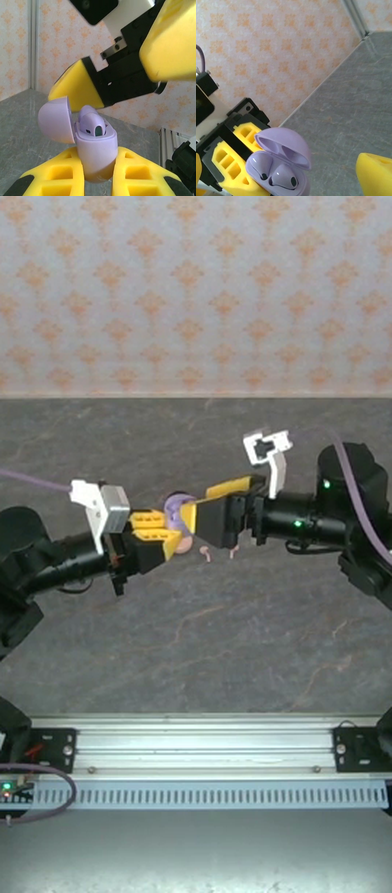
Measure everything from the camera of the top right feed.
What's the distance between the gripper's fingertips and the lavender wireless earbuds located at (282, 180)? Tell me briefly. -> Around 1.7 cm, I'd say.
